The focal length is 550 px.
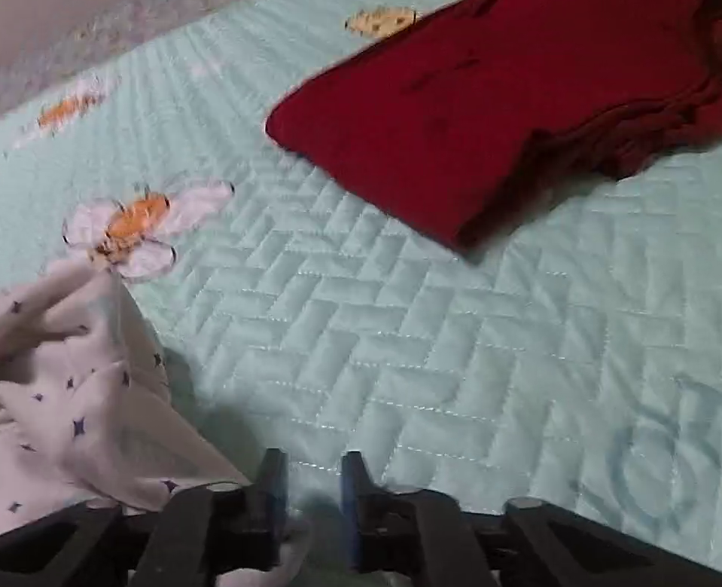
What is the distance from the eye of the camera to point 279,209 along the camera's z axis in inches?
11.54

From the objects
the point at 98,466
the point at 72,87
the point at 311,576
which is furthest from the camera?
the point at 72,87

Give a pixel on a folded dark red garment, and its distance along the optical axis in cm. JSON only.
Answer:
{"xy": [526, 87], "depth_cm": 27.5}

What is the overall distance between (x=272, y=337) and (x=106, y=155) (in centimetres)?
30.3

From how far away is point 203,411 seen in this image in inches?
8.02

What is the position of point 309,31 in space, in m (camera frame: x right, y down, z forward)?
(-0.048, -0.269, 0.532)

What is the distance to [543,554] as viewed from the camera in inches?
2.69

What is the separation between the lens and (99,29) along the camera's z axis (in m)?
1.059

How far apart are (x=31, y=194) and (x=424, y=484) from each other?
0.429m

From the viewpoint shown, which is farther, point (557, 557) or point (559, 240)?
point (559, 240)

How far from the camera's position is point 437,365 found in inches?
7.65

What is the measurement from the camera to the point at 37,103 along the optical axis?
68.3 centimetres

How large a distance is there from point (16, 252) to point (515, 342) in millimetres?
345

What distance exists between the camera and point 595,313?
7.65 inches

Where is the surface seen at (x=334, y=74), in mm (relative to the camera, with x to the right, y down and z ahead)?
(-15, -142, 346)

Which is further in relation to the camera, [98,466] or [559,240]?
[559,240]

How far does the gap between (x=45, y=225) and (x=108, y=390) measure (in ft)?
1.028

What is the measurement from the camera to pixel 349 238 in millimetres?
259
